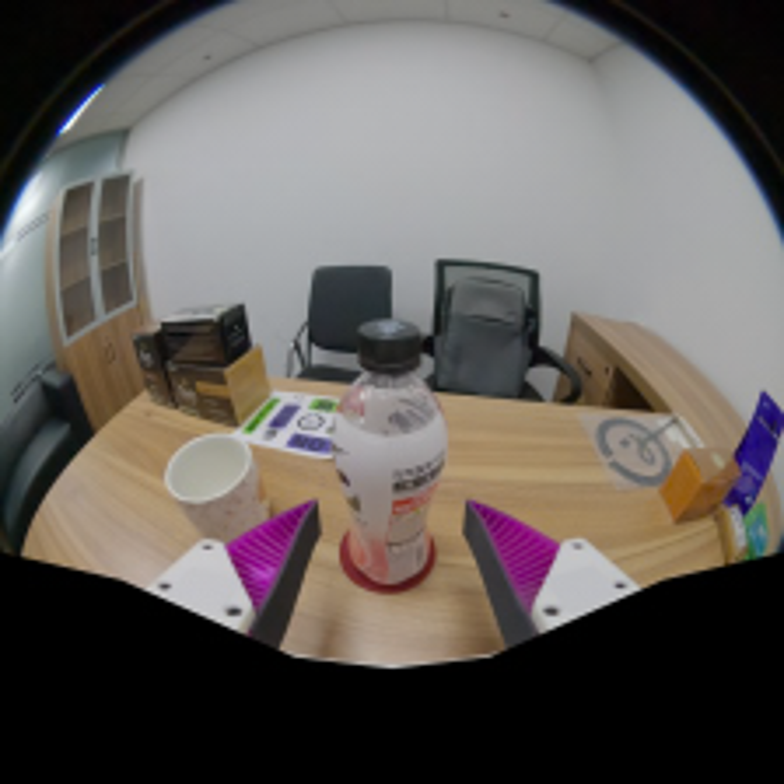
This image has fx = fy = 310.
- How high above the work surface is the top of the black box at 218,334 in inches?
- 7 inches
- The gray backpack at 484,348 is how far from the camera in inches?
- 39 inches
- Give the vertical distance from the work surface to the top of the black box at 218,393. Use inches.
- 4 inches
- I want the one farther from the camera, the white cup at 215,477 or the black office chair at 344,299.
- the black office chair
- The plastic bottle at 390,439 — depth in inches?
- 6 inches
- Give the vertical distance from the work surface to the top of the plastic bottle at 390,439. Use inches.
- 8 inches
